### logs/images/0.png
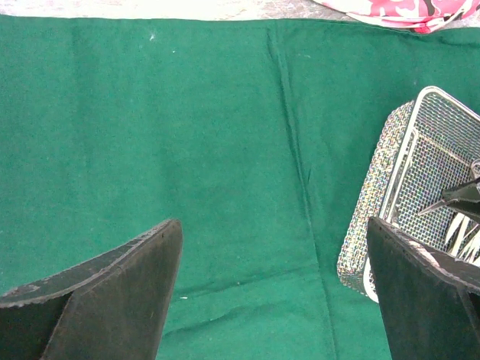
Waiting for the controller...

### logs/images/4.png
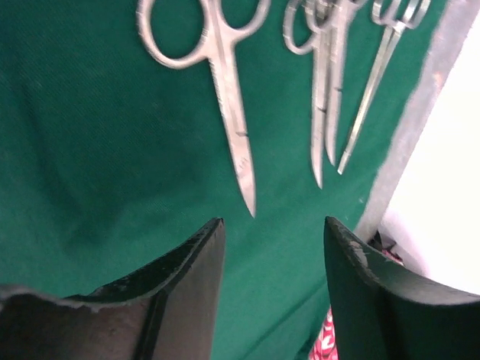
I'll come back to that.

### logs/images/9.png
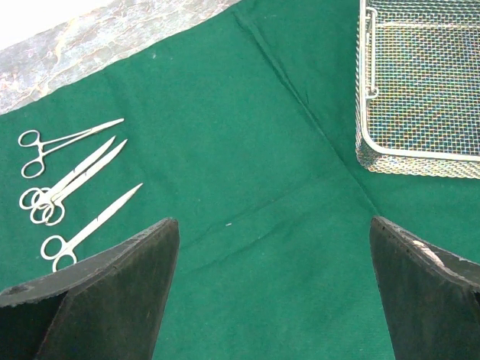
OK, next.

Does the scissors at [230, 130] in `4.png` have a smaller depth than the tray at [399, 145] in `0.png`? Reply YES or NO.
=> YES
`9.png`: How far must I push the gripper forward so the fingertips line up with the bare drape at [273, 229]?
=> Around 11.4 centimetres
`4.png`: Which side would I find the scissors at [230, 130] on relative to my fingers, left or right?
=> Left
